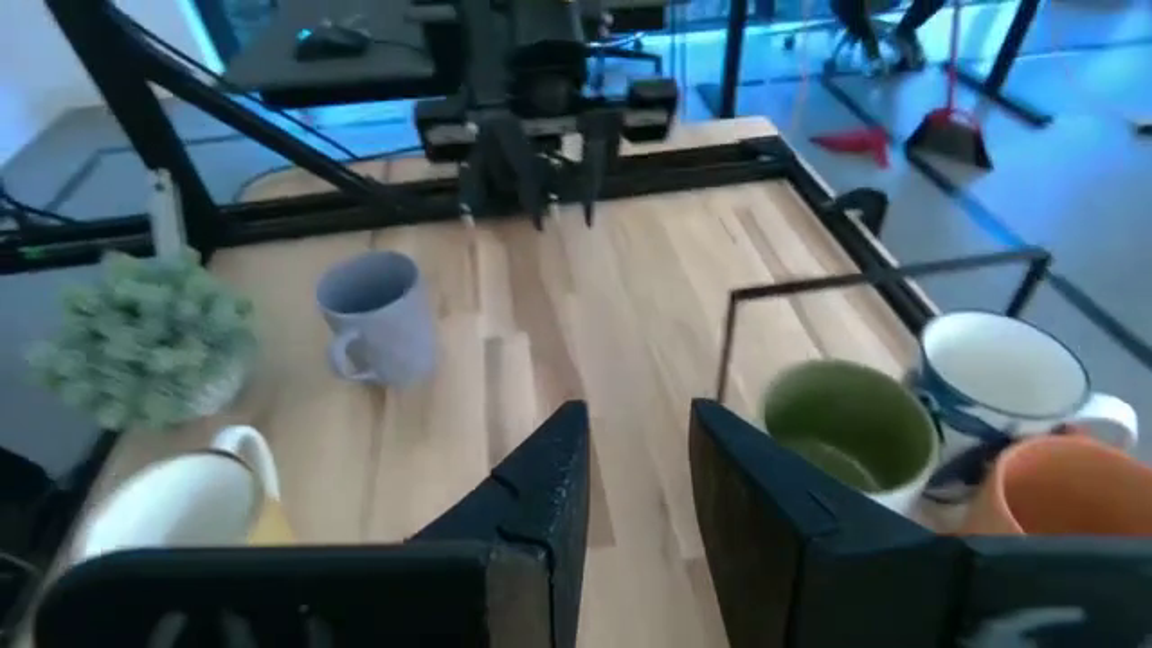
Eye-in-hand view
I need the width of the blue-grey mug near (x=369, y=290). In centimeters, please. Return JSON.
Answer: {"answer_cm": 8.3}
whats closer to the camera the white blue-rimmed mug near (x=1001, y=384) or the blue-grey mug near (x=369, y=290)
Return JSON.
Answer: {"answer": "white blue-rimmed mug"}
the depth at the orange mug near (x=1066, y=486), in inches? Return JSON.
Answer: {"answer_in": 12.1}
